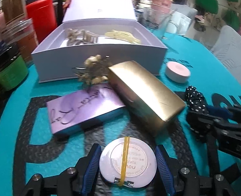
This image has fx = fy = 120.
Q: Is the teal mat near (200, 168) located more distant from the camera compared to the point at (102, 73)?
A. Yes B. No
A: B. No
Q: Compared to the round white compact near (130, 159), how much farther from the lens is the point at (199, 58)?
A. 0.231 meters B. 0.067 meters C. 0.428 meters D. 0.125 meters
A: A. 0.231 meters
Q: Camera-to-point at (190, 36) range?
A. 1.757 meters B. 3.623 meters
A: A. 1.757 meters
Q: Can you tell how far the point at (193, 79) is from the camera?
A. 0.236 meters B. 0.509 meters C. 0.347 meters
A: A. 0.236 meters
